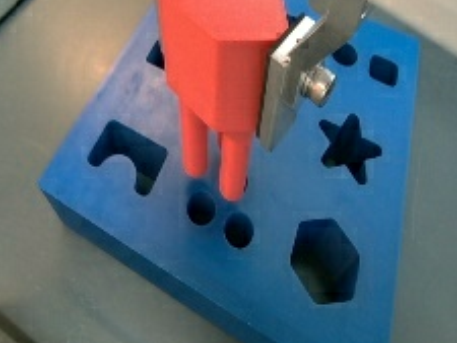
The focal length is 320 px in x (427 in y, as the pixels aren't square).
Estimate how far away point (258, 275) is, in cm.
18.9
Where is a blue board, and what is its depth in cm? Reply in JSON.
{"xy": [244, 277], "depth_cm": 18.8}
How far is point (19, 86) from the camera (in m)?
0.31
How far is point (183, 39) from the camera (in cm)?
12.1
